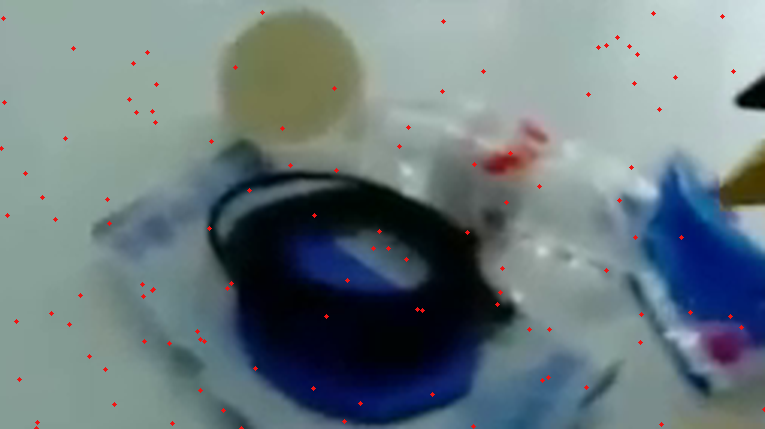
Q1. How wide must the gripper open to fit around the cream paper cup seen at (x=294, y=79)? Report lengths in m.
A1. 0.073 meters

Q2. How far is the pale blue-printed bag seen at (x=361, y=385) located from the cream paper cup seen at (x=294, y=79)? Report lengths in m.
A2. 0.152 meters

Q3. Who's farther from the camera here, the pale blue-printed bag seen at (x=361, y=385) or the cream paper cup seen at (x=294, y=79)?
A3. the cream paper cup

